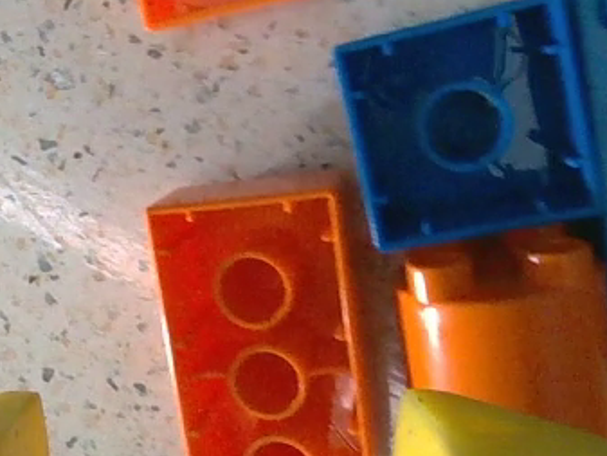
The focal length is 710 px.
**Question:** How far does the camera sit from the upside-down orange brick near [269, 375]?
**Answer:** About 12.5 cm.

**Question:** Find the distance between the blue brick near [467, 123] and the camera.
**Answer:** About 10.6 cm.

**Question:** Work out how far the point at [575, 278] is from the camera's viewpoint.
**Answer:** About 10.3 cm.

**Question:** Which has more distance from the camera: the point at [256, 352] or the point at [144, 386]?
**Answer:** The point at [144, 386].

**Question:** Depth estimate for the point at [175, 177], please.
**Answer:** About 13.6 cm.

**Question:** The point at [256, 352] and the blue brick near [467, 123]: distance?
**Answer:** About 5.2 cm.

**Question:** how far is the upside-down orange brick near [269, 375] from the point at [144, 386] in real life
**Answer:** About 3.6 cm.

**Question:** I need the actual distance from the point at [573, 145] to the point at [254, 155], not the on-screen one.
**Answer:** About 5.5 cm.

